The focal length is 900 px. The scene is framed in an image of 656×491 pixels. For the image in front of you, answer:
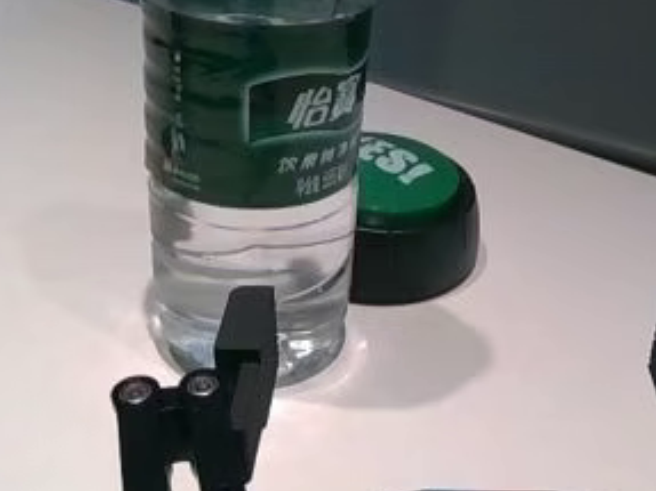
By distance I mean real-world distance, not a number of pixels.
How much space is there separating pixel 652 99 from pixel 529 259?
0.59m

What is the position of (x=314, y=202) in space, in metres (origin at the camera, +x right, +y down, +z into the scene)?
(-0.004, -0.012, 0.257)

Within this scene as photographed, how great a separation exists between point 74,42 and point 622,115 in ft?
1.94

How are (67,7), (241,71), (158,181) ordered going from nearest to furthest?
(241,71) → (158,181) → (67,7)

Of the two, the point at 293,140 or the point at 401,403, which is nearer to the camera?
the point at 293,140

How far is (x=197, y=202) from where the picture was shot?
0.25 m

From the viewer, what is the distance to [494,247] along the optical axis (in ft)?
1.21

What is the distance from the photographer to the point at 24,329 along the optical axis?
12.10 inches

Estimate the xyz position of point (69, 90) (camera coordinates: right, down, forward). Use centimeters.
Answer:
(-13.1, -8.0, 47.0)

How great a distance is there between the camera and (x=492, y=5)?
0.93 metres

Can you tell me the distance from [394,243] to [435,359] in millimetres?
43

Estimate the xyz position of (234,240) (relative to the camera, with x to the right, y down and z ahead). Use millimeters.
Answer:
(-26, -2, 257)

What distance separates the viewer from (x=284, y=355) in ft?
0.93

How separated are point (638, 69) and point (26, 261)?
2.315 feet

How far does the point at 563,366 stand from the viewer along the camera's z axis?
307 millimetres

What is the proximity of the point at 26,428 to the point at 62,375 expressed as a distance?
2.4 centimetres

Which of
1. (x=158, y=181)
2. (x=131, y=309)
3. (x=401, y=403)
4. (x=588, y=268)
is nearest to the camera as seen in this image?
(x=158, y=181)

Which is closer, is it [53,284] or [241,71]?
[241,71]

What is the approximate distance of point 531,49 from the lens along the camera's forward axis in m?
0.93

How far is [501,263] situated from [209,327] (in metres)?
0.14

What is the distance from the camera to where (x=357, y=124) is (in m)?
0.26

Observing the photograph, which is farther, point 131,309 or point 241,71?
point 131,309

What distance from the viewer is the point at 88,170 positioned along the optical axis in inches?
15.73
